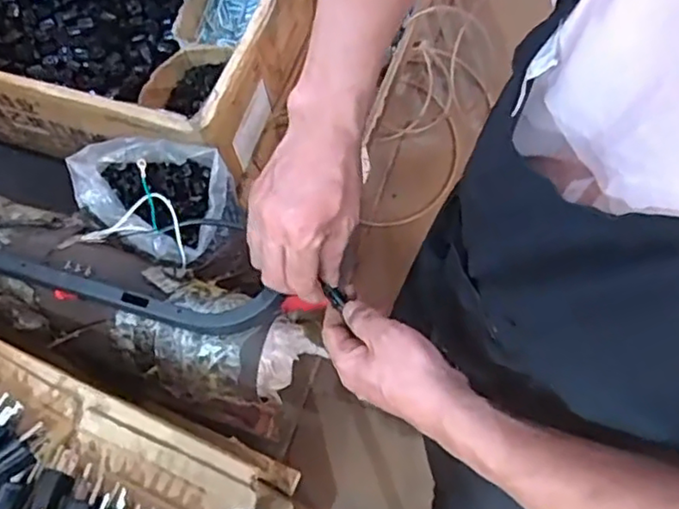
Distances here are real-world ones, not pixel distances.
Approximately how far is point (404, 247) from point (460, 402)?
1.028 m

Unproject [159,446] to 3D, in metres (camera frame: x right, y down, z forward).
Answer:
(-0.144, 0.154, 0.522)

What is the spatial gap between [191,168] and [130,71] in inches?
10.46

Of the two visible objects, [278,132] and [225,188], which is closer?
[225,188]

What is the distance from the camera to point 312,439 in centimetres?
133.1

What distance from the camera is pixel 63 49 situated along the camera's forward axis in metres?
0.938

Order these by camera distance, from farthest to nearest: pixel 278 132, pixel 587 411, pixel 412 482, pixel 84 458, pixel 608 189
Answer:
pixel 412 482
pixel 278 132
pixel 84 458
pixel 587 411
pixel 608 189

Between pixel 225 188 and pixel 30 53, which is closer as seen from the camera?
pixel 225 188

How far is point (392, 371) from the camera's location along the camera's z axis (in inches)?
20.11

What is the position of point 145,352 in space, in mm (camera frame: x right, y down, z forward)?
(-188, 94, 631)

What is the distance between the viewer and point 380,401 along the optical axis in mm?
524

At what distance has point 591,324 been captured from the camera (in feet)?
1.200

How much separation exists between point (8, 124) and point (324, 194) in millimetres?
559

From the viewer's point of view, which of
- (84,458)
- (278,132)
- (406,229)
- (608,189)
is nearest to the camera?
(608,189)

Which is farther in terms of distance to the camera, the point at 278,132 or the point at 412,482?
the point at 412,482

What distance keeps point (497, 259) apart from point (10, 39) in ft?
2.714

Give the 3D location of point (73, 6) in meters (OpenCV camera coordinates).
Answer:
(-0.388, -0.362, 0.953)

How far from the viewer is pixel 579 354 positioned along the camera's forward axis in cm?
39.9

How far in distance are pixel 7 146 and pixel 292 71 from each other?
0.419 meters

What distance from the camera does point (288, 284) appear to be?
20.95 inches

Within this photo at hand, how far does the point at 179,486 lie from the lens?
0.514 metres

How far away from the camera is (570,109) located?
341mm

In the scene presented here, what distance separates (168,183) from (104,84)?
25.8 cm
